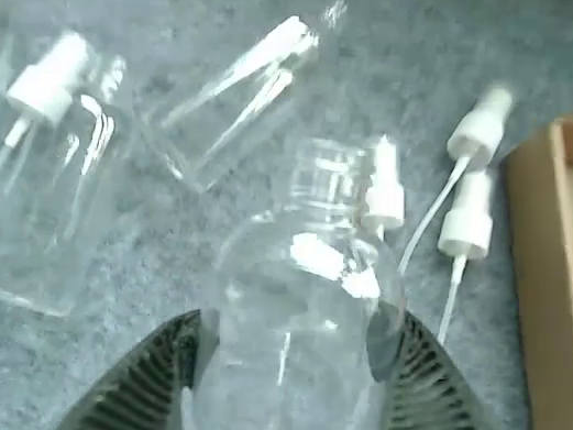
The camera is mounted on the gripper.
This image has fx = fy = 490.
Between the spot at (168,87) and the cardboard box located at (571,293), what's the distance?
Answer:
20.8 cm
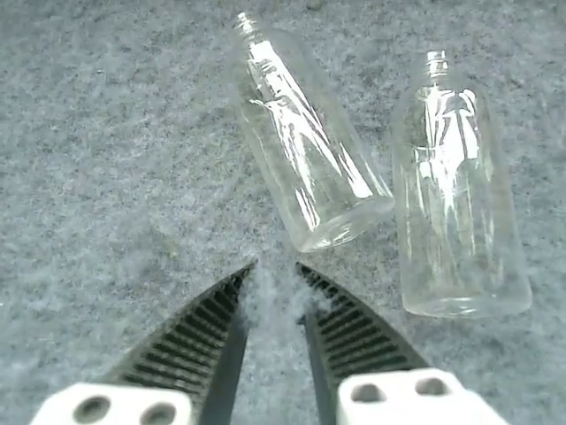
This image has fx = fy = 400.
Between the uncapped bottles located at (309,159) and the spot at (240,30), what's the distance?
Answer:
9.2 cm
